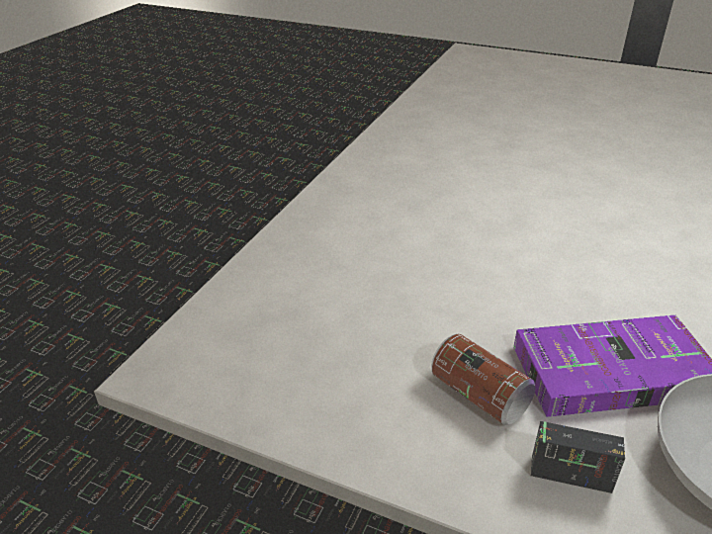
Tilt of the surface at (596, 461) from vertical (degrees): 0 degrees
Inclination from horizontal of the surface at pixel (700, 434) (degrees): 22 degrees
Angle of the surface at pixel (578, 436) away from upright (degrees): 90 degrees
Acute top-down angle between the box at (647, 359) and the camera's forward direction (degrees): 83 degrees
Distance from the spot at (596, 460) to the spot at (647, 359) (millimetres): 211 mm
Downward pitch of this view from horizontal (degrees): 36 degrees
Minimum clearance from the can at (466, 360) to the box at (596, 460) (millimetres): 43 mm
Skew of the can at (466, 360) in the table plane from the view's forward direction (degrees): 42 degrees
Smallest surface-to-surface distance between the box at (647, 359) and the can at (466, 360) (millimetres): 14 mm
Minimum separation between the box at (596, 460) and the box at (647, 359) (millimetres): 65 mm
